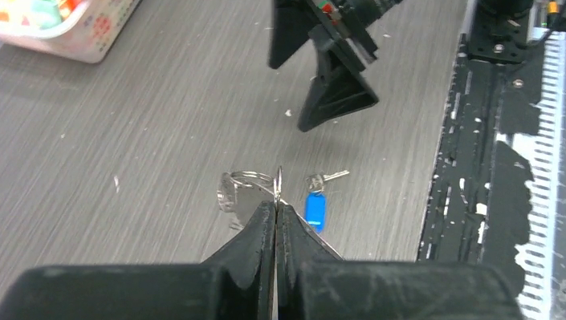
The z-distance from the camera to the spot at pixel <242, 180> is 16.8 inches.
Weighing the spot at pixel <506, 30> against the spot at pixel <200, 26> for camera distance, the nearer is the spot at pixel <506, 30>.
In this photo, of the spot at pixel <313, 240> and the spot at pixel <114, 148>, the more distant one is the spot at pixel <114, 148>.
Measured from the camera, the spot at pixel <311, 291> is 1.3 inches away.
